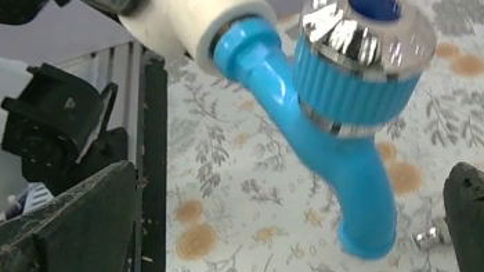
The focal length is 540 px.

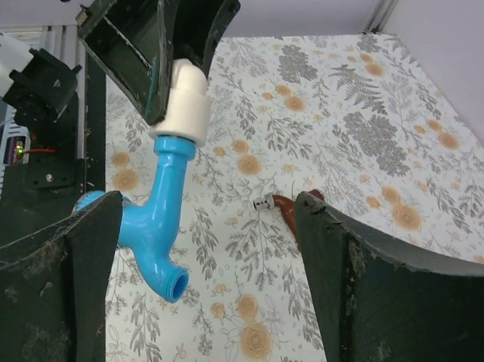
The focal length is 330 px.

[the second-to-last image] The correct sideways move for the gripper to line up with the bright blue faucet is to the right.
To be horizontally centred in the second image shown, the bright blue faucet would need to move right.
